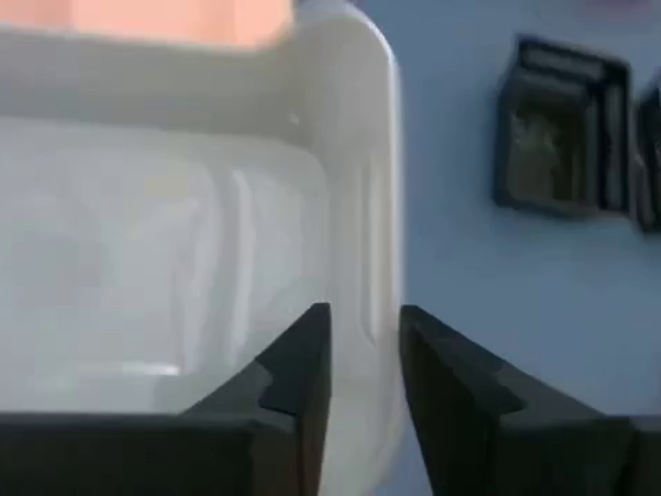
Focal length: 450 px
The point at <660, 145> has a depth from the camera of 42.3 cm.
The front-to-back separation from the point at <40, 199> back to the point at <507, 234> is 26.3 cm.
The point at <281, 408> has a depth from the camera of 6.0 cm.
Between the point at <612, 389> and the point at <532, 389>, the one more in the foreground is the point at <532, 389>.
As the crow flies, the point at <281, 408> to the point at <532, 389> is 3.6 cm.
